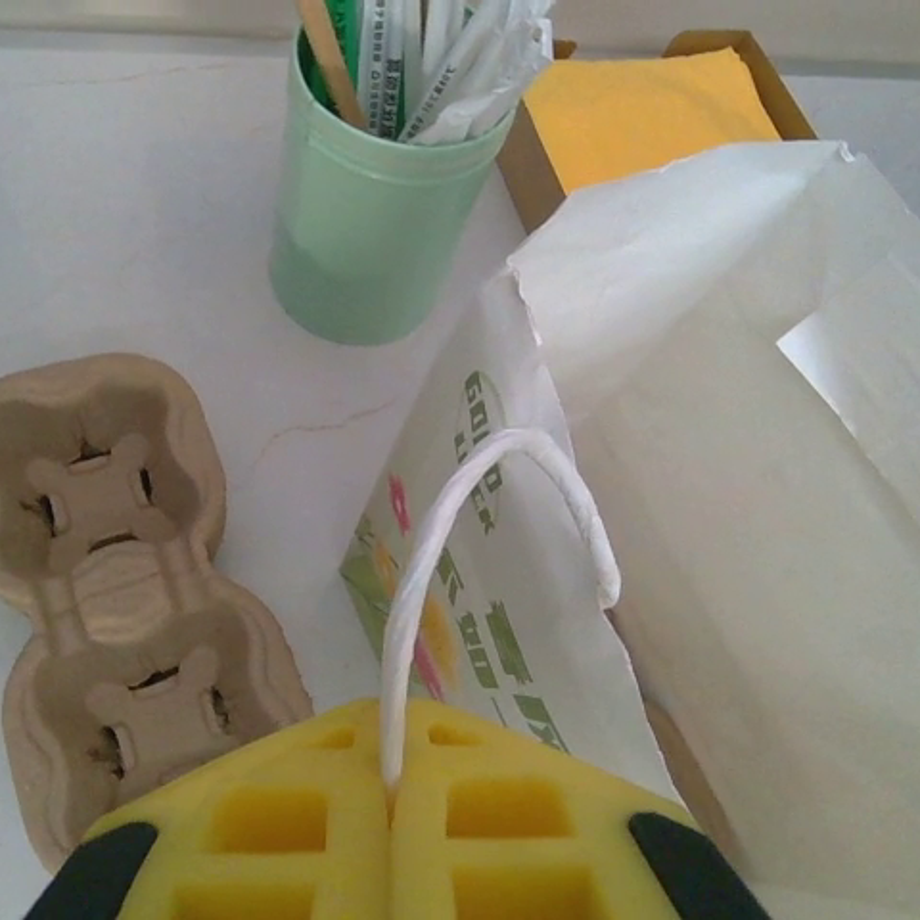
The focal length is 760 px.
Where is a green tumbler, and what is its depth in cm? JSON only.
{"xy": [372, 211], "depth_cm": 34.5}
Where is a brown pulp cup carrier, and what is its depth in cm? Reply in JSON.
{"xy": [79, 464], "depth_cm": 35.1}
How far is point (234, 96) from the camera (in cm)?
51.1
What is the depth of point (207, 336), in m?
0.435
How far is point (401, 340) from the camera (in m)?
0.457
